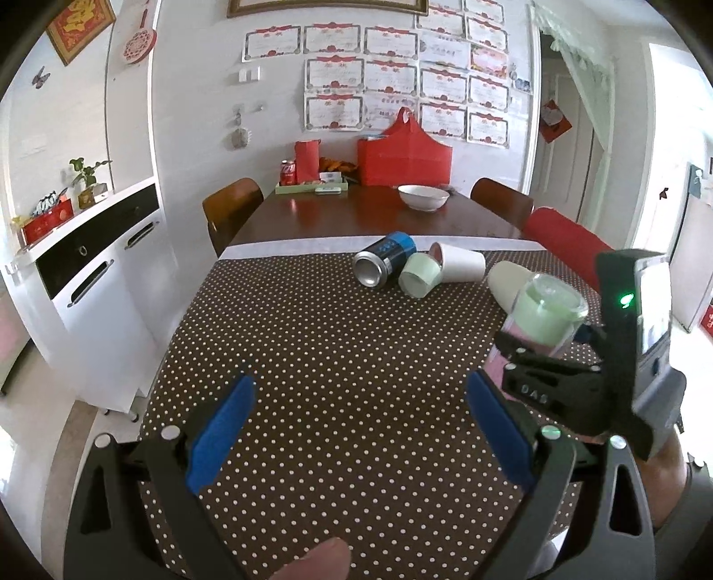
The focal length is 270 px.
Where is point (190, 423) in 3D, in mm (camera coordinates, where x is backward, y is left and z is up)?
(-71, 55, -41)

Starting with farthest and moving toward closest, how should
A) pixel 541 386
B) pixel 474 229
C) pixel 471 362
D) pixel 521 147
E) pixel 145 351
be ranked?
pixel 521 147 > pixel 145 351 > pixel 474 229 > pixel 471 362 > pixel 541 386

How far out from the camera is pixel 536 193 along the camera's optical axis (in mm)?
2060

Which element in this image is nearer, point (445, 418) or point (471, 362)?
point (445, 418)

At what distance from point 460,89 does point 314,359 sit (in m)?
1.51

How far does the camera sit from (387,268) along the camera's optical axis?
1.382 ft

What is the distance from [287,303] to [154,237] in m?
1.26

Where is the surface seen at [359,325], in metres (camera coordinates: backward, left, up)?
(-0.380, -0.002, -0.037)

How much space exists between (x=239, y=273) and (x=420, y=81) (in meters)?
1.29

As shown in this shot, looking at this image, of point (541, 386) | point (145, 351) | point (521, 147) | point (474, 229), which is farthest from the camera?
point (521, 147)

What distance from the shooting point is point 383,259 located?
16.45 inches

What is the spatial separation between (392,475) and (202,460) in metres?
0.20

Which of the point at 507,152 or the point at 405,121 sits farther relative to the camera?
the point at 507,152

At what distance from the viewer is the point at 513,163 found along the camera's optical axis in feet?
4.31

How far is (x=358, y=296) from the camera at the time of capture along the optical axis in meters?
0.44

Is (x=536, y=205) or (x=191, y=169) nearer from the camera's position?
(x=191, y=169)

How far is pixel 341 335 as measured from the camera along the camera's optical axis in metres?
0.36

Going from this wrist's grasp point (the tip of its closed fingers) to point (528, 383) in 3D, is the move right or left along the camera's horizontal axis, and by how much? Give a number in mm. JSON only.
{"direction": "right", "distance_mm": 107}

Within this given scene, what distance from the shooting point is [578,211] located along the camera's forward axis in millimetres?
1706

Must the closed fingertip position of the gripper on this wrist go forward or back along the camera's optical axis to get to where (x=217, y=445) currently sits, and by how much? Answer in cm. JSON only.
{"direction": "back", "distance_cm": 5.6}

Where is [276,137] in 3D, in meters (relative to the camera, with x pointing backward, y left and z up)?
(-1.131, 0.401, 0.787)

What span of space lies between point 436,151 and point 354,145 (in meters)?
0.41

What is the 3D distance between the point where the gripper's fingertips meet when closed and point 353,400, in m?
0.17

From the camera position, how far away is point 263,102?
3.337ft

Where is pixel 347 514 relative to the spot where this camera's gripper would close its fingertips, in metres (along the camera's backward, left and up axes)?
(-0.046, 0.009, -0.145)

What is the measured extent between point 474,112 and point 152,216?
1817mm

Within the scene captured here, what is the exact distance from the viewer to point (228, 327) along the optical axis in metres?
0.36
